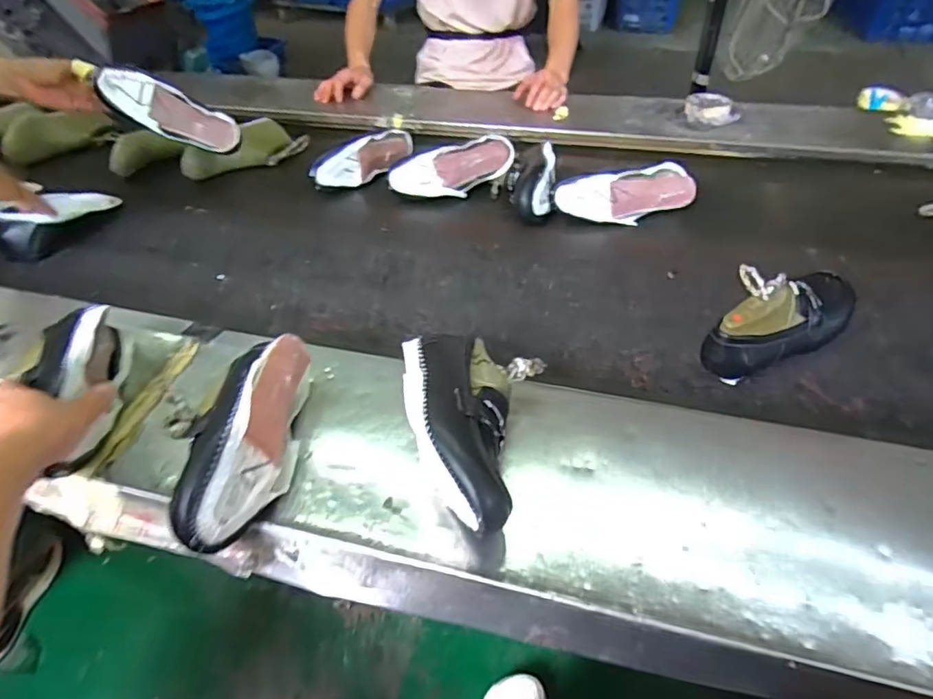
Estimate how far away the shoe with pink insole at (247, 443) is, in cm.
51.3
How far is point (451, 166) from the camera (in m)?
0.959
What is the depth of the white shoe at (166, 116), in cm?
92.8
